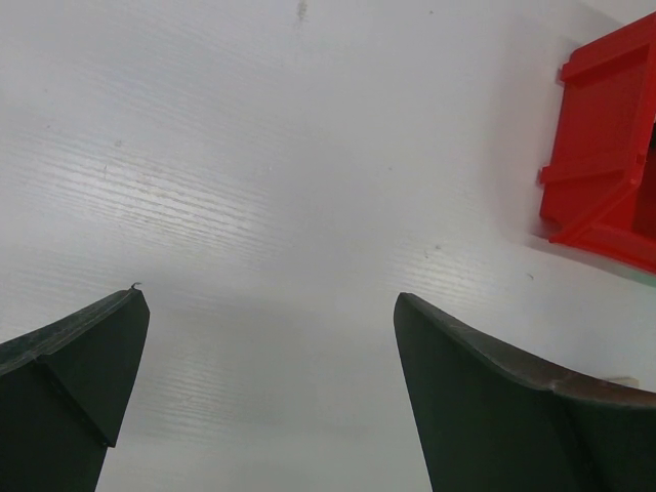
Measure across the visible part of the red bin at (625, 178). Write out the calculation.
Physical size: about 17.1 cm
Opposite edges: (625, 27), (625, 262)
Size in pixels = 262 - 27 = 235 px
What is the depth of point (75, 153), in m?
0.262
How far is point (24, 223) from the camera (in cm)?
25.4
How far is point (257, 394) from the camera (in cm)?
29.2
